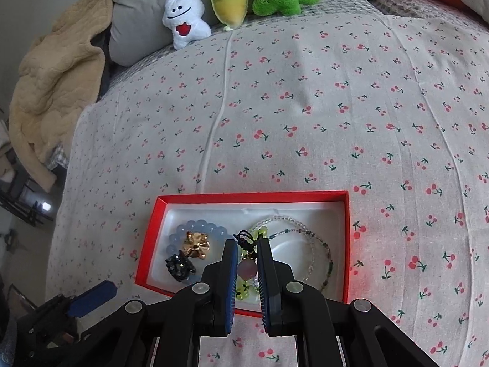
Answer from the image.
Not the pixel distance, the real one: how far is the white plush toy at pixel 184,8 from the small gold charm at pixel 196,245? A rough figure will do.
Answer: 56 cm
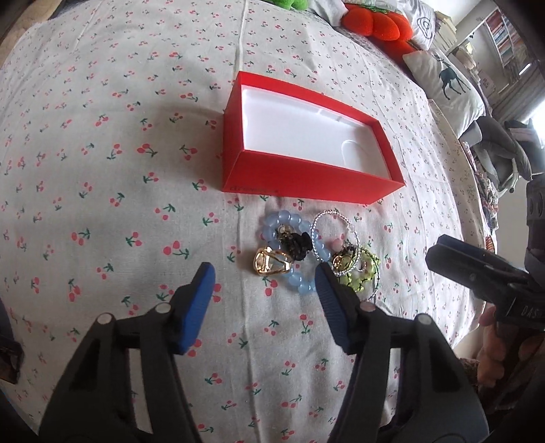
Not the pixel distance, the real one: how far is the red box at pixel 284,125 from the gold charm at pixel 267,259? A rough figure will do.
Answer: 11 cm
